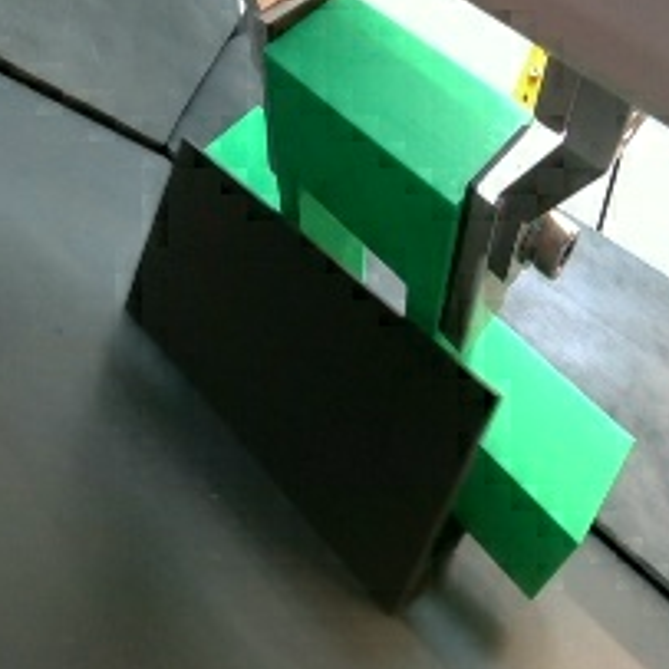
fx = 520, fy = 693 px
Query: Which one is closer to the lens, point (54,350) or point (265,192), in this image?
A) point (265,192) B) point (54,350)
Result: B) point (54,350)
Query: how far away is point (4,502) from the camera in this shot
A) 2.1in B) 3.5in
Result: B) 3.5in
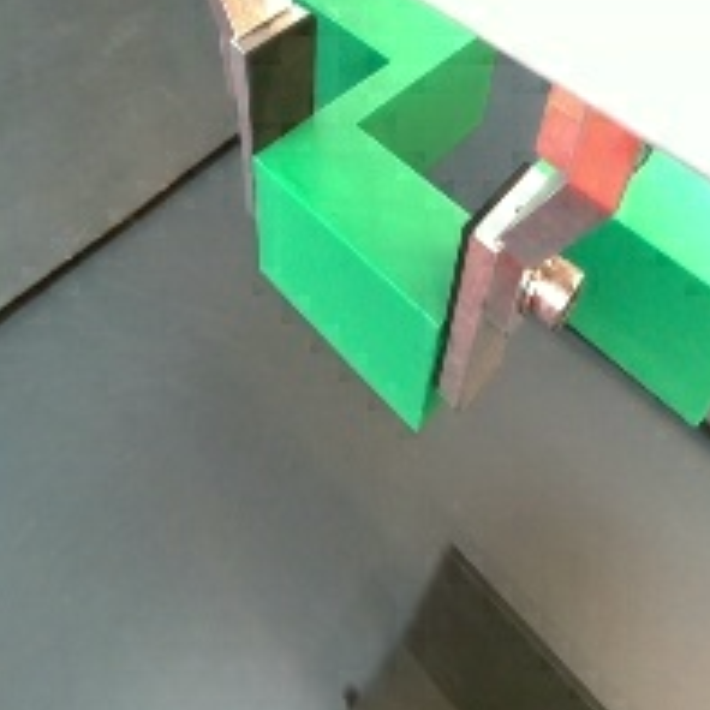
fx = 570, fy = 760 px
Query: Which one is closer to the lens, point (362,160) or point (171,218), in this image?
A) point (362,160) B) point (171,218)
Result: A) point (362,160)
Query: how far away is point (556,434) from the camera in this shot
A) 18.4in B) 11.8in
Result: B) 11.8in
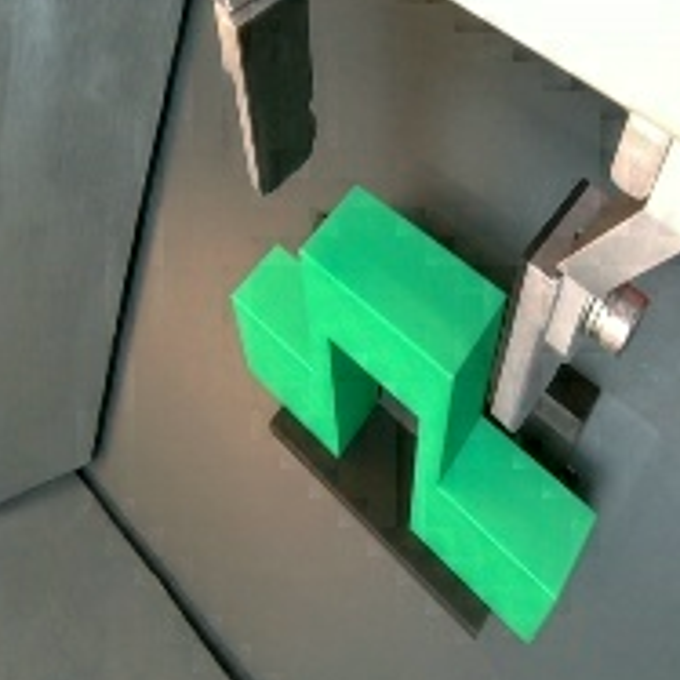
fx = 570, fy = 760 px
Query: Which one is closer to the lens, point (390,430) or point (529,467), in this image?
A) point (390,430) B) point (529,467)
Result: B) point (529,467)
Query: how far away is point (223,627) from the camera in this shot
A) 6.7in B) 14.1in
Result: B) 14.1in
